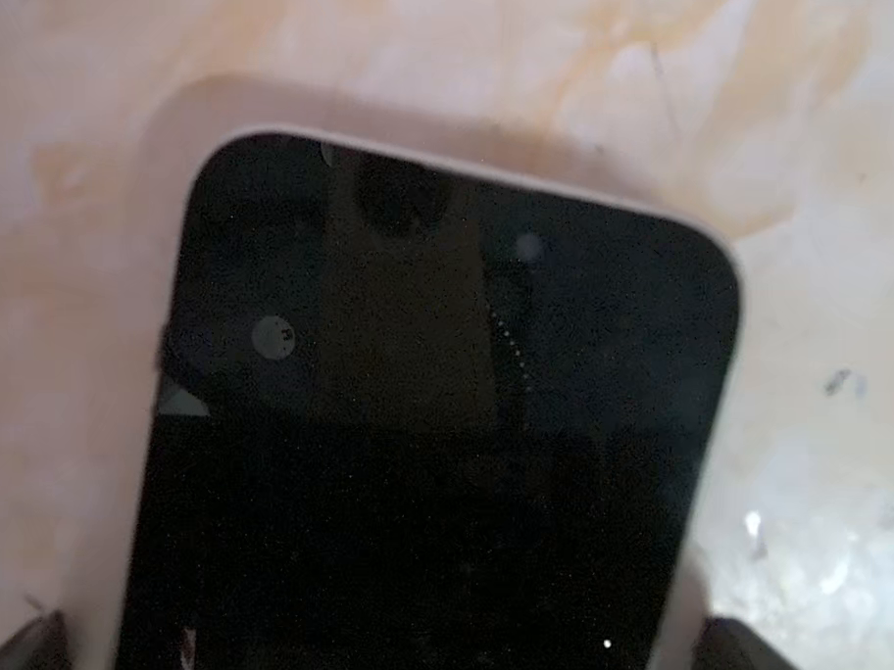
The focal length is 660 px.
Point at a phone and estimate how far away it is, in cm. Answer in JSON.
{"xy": [450, 349], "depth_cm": 9.0}
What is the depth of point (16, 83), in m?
0.088
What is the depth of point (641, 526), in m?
0.093
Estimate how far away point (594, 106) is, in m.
0.089
